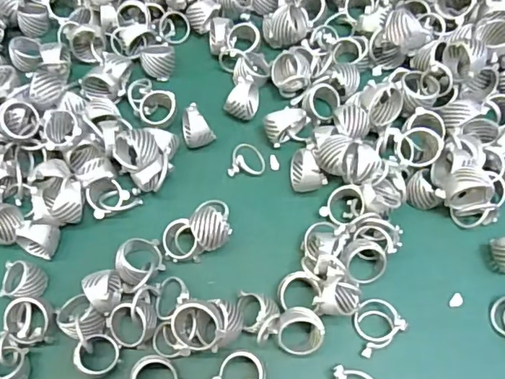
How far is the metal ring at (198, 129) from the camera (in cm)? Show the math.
Opposite edges: (185, 108), (208, 146)
Physical span ≈ 2.7 cm
Span in the image = √((208 - 185)² + (146 - 108)²) = 44 px
Focal length ≈ 490 px
Depth = focal length · physical span / span in the image = 490 · 2.7 / 44 = 30.1 cm
